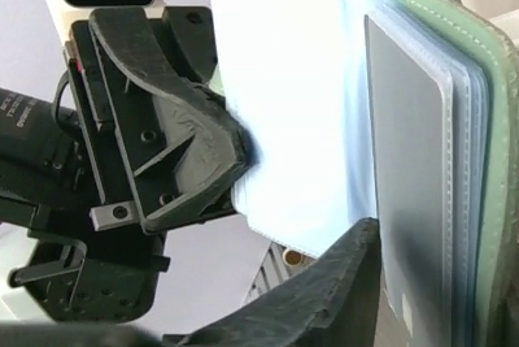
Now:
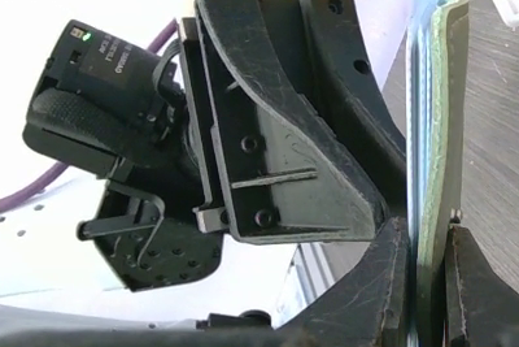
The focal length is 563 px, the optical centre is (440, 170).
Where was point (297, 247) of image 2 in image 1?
[260, 271]
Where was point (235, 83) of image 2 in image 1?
moved
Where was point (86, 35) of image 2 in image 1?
moved
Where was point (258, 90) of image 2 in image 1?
moved
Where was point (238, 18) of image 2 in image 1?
moved
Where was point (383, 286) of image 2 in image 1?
on the gripper
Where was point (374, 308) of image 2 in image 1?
on the gripper
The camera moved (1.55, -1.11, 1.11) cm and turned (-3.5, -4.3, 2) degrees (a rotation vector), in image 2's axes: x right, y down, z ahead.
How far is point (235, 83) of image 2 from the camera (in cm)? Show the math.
In image 1: it moved, so can't triangulate
Depth by eye ≈ 21.6 cm
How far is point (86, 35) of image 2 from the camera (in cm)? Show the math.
In image 1: it moved, so can't triangulate
Depth by eye ≈ 27.1 cm
